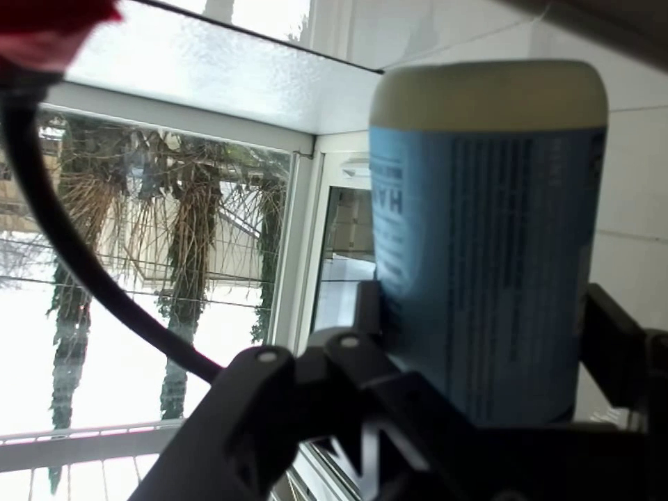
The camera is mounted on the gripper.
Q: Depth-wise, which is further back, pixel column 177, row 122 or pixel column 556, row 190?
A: pixel column 177, row 122
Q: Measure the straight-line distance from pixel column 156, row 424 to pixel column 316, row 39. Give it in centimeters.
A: 41.5 cm
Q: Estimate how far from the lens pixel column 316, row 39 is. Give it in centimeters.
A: 23.1 cm
